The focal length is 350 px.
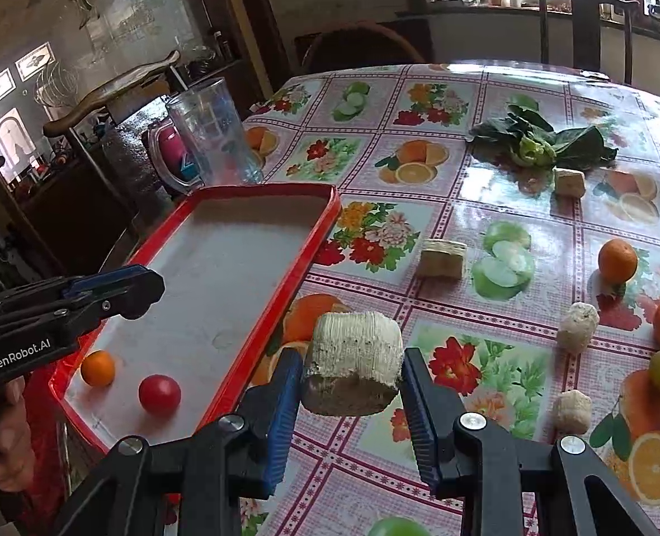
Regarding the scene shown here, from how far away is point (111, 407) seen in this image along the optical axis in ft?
0.787

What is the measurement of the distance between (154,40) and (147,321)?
4.818 ft

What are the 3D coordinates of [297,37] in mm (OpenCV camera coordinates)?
(-205, -1325, 1653)

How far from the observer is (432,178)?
0.344 metres

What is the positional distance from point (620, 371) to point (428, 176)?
10.52 inches

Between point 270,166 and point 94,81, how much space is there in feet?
3.886

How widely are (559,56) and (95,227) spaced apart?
6.401 feet

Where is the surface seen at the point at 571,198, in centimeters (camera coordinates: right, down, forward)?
(23.3, -6.9, 27.0)

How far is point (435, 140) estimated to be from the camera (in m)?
0.386

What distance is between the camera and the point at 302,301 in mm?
274

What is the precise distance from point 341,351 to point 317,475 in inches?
4.56

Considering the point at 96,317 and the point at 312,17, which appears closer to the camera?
the point at 96,317

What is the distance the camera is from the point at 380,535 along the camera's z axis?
140mm

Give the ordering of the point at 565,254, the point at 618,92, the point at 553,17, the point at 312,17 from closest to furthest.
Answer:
the point at 565,254 < the point at 618,92 < the point at 553,17 < the point at 312,17

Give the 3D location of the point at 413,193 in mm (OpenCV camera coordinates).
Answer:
(83, -75, 333)

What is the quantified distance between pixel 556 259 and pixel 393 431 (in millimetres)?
182

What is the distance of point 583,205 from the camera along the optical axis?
25.9 centimetres

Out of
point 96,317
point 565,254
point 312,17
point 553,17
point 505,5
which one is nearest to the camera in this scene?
point 96,317

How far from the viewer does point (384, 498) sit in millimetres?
155

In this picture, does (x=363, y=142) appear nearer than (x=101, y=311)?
No

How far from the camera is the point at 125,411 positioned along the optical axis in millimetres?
235

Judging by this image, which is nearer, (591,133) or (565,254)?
(565,254)

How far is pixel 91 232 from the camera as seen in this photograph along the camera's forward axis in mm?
1078
